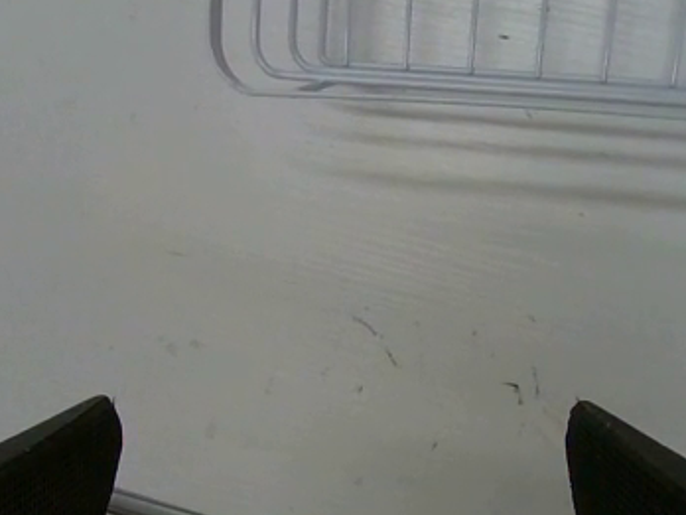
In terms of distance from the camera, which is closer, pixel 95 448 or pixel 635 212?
pixel 95 448

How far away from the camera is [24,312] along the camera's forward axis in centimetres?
47.8

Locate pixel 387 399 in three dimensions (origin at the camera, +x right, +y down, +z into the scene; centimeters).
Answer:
(2.5, 7.9, 42.3)

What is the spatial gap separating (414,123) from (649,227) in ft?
0.417

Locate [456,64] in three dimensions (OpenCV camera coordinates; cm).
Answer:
(5.6, -9.4, 38.8)

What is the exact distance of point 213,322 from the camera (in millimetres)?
445

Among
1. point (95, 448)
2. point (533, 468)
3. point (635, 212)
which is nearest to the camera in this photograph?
point (95, 448)

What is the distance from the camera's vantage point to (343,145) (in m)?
0.409

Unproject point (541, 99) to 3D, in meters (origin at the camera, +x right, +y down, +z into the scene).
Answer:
(0.096, -0.076, 0.379)

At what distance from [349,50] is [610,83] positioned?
0.423 feet

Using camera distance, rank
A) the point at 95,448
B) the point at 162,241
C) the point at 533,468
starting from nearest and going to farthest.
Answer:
1. the point at 95,448
2. the point at 533,468
3. the point at 162,241

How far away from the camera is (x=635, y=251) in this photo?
37.7cm

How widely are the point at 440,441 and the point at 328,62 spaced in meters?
0.210

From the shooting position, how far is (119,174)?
1.465 ft

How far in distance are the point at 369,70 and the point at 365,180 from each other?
0.055 m

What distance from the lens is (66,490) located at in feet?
0.402

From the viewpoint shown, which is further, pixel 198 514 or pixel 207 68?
pixel 198 514

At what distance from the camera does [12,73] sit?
45.5 cm

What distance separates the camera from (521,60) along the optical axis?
0.379 meters

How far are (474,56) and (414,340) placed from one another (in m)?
0.148

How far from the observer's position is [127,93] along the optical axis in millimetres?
438

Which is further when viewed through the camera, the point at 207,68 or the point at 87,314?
the point at 87,314

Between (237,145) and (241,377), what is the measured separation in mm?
131
